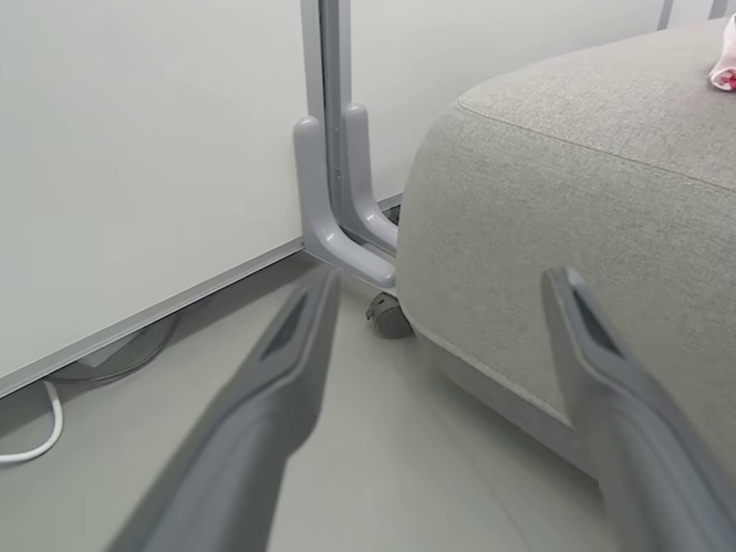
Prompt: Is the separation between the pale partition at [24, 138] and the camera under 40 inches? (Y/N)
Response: Y.

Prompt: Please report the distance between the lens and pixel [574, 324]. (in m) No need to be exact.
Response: 0.08 meters.

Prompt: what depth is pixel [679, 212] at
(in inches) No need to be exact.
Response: 12 inches.

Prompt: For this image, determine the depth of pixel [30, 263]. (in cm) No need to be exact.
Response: 53 centimeters.

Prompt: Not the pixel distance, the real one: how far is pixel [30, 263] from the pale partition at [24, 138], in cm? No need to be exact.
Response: 11 centimeters.

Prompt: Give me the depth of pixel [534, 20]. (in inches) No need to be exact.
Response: 35 inches.

